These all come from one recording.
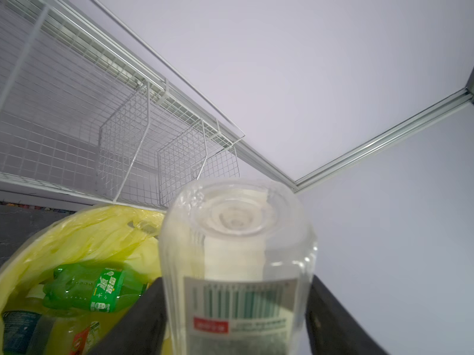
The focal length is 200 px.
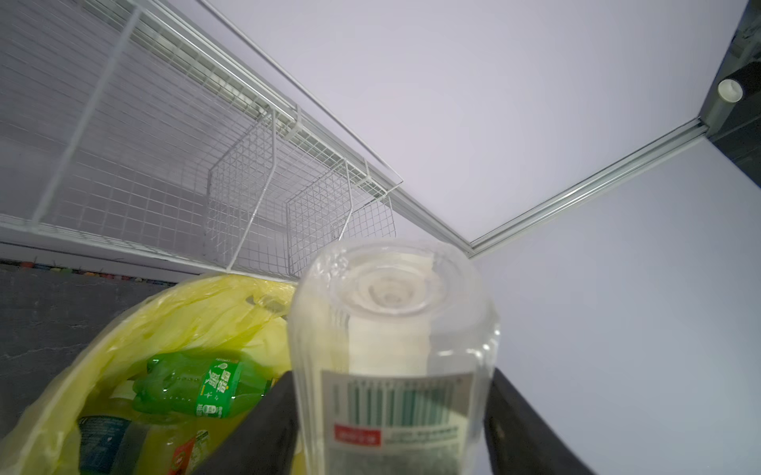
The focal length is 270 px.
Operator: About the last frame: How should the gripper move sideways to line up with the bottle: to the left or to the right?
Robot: left
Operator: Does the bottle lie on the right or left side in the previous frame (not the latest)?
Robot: left
